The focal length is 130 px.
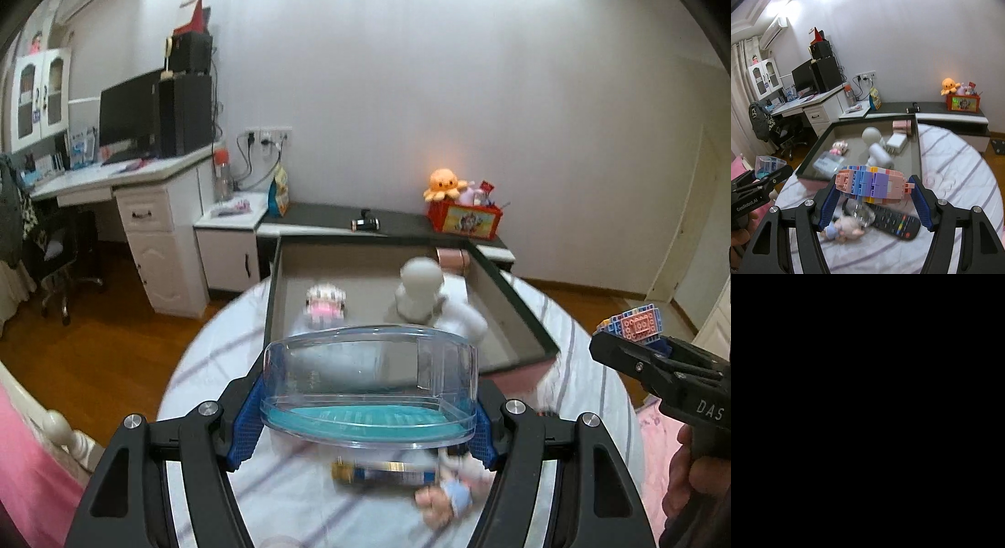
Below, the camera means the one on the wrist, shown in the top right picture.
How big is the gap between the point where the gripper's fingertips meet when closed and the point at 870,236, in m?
0.128

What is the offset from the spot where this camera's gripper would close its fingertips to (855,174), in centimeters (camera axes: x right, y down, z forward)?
(-1.6, -2.1, -4.9)

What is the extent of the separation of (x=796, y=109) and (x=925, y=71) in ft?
4.668

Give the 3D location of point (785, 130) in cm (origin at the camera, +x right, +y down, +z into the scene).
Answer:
(-119.9, -10.3, 160.9)

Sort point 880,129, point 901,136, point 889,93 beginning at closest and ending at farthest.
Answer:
point 901,136 < point 880,129 < point 889,93

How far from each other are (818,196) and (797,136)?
202.3 centimetres

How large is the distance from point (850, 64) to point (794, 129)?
1.200 m

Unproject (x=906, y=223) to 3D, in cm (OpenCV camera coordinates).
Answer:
(6.0, 13.7, 16.5)

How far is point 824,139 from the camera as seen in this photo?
39.3 centimetres

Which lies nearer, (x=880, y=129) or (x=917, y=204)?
(x=917, y=204)

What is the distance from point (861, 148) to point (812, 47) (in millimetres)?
1315

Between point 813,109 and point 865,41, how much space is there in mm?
900

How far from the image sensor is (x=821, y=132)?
137.1 centimetres

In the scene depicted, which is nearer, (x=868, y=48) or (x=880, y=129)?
(x=880, y=129)

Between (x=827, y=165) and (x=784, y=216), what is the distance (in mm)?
242

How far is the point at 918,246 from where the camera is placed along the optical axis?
0.436 ft

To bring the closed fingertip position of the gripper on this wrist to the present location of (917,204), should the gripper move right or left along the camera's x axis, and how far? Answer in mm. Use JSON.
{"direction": "right", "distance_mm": 29}

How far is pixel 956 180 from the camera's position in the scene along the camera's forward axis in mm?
204

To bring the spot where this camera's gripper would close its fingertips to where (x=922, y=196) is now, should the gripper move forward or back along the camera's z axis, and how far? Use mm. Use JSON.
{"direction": "back", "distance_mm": 50}

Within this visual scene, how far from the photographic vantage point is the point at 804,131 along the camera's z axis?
1.923 m

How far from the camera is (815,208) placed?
0.222 ft

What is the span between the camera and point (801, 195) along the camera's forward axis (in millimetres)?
274

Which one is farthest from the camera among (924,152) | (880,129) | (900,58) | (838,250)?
(900,58)

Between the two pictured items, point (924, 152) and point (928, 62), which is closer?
point (924, 152)

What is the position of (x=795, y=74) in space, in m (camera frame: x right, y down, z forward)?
(-1.043, -0.892, 1.492)

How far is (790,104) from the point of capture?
5.056 feet

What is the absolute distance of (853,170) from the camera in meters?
0.080
